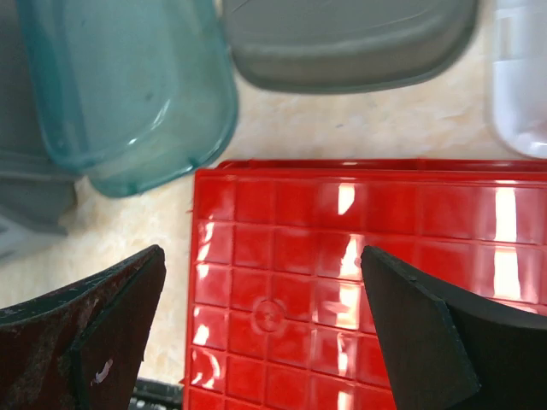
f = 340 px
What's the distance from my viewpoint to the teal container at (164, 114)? 35.8 cm
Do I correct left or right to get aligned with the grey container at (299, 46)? Right
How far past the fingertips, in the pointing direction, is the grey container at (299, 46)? 22.4 cm
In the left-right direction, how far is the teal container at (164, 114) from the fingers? 11.2 cm left
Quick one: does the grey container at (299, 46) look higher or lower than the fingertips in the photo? Higher
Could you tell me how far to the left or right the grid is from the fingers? 1.2 cm right
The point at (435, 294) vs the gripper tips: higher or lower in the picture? Lower
